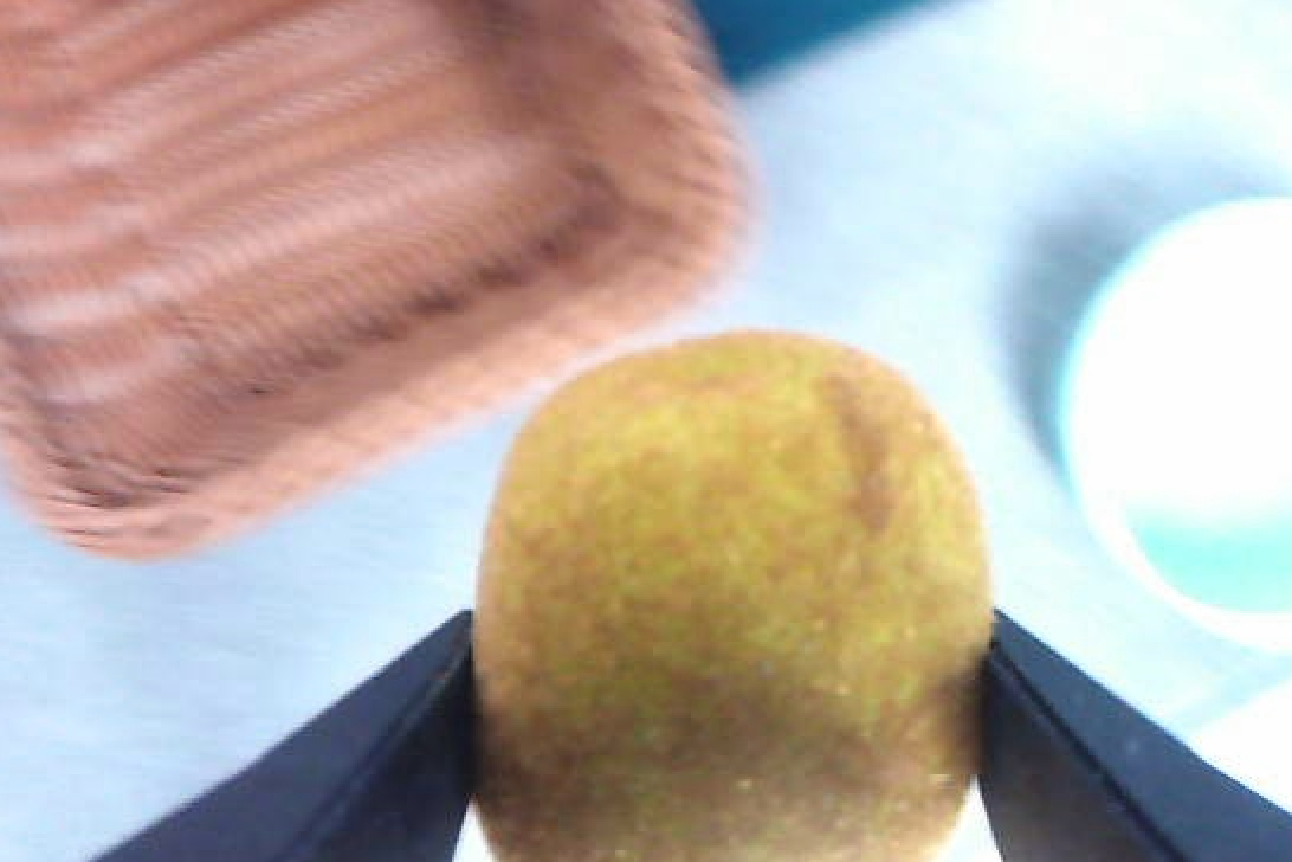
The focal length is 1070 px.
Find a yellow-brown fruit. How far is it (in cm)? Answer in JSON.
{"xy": [734, 628], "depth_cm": 9.5}
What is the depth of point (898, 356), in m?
0.344
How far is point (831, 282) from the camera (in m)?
0.342
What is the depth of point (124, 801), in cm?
32.3
